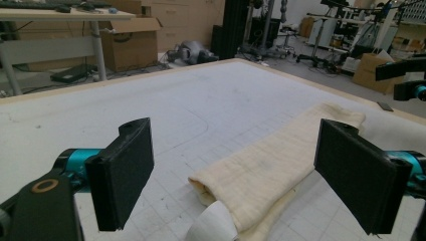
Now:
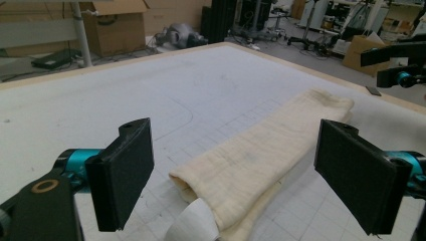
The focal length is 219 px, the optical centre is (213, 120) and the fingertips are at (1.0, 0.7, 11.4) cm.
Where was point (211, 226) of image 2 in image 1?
[230, 227]
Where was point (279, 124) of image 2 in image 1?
[292, 134]
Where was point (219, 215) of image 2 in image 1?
[237, 217]
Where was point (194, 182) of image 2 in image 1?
[213, 185]
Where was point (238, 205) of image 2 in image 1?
[255, 209]
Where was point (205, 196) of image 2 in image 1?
[223, 199]
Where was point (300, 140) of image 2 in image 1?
[313, 150]
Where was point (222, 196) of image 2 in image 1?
[239, 200]
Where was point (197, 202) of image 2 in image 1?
[216, 204]
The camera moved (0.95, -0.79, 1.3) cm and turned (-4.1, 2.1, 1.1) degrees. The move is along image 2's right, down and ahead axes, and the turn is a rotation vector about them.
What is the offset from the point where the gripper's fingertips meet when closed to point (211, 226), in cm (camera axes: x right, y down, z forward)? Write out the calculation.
In image 1: (230, 227)
Lens distortion: small
Corrected for the turn = (230, 227) rotated by (4.1, -2.1, -1.1) degrees = (223, 208)
Disparity in y = 208 - 226 = -18 px
Pixels from centre = 208 - 120 = 88 px
Depth = (focal length * move down - pixels from centre * move ahead) / disparity = (219 * (-0.79) - 88 * 1.3) / (-18) = (-173.01 - 114.4) / (-18) = -287.41 / (-18) = 16.0 cm
Right of the camera = (x - centre x) * depth / focal length = (211 - 213) * 16.0 / 219 = -0.1 cm
Down from the camera = (y - centre y) * depth / focal length = (226 - 120) * 16.0 / 219 = 7.7 cm
Offset = (right, down, depth) - fingertips = (-0.1, 7.7, 16.0) - (1.0, 0.7, 11.4) = (-1.1, 7.0, 4.6) cm
Between the fingers? no
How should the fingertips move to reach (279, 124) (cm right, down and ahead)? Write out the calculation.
In image 1: (292, 134)
Lens distortion: small
Corrected for the turn = (292, 134) rotated by (4.1, -2.1, -1.1) degrees = (283, 117)
Disparity in y = 117 - 124 = -7 px, too small to triangulate
Estimated depth ≈ 27.9 cm
Right of the camera = (x - centre x) * depth / focal length = (279 - 213) * 27.9 / 219 = 8.4 cm
Down from the camera = (y - centre y) * depth / focal length = (124 - 120) * 27.9 / 219 = 0.5 cm
Offset = (right, down, depth) - fingertips = (8.4, 0.5, 27.9) - (1.0, 0.7, 11.4) = (7.4, -0.2, 16.5) cm
Between the fingers? no
